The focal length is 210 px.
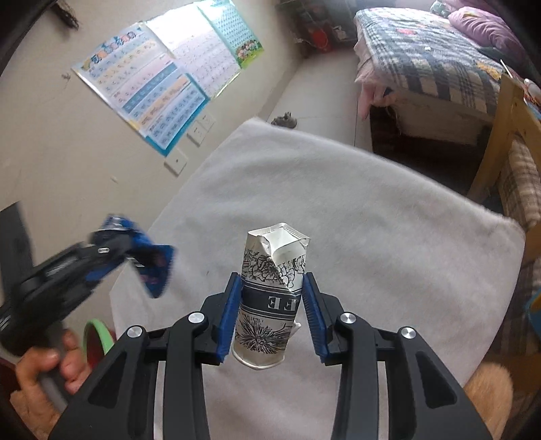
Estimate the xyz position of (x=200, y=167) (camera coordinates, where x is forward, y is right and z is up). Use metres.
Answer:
(0.413, -0.151, 0.131)

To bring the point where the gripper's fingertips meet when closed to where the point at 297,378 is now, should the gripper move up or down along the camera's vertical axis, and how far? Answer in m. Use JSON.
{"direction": "down", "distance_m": 0.109}

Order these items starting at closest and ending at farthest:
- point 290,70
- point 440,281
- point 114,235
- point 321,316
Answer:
point 321,316, point 440,281, point 114,235, point 290,70

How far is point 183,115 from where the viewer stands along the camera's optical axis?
740 mm

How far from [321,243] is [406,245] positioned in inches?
3.61

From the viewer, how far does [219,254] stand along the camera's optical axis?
0.908ft

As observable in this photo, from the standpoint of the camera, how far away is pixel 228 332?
0.256 feet

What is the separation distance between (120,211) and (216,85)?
0.765 m

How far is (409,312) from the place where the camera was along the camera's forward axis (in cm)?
14.6

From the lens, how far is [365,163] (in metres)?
0.236

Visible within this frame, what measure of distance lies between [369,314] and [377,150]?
34.8 centimetres

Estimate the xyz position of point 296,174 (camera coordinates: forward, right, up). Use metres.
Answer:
(0.279, 0.035, 0.074)

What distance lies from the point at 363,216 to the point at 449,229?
101mm

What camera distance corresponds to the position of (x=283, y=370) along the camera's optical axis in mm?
171

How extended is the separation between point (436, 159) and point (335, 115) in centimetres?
81.9

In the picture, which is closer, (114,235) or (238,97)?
(114,235)

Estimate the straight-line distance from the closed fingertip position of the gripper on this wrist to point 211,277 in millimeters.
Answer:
160

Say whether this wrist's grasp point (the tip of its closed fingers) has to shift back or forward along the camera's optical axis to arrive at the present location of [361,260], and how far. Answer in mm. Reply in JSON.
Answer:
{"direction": "forward", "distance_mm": 61}

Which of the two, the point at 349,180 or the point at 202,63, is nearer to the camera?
the point at 349,180

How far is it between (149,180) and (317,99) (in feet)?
3.647

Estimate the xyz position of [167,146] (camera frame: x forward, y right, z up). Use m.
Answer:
(0.713, -0.415, 0.330)

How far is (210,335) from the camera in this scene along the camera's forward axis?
7.0 centimetres

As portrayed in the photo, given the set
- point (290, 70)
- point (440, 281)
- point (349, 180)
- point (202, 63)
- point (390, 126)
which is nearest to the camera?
point (440, 281)

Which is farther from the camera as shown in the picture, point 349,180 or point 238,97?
point 238,97

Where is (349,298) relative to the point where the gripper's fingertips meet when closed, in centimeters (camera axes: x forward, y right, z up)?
(5.0, 7.4, -3.0)

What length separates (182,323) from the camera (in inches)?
2.77

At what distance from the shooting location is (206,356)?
0.062 meters
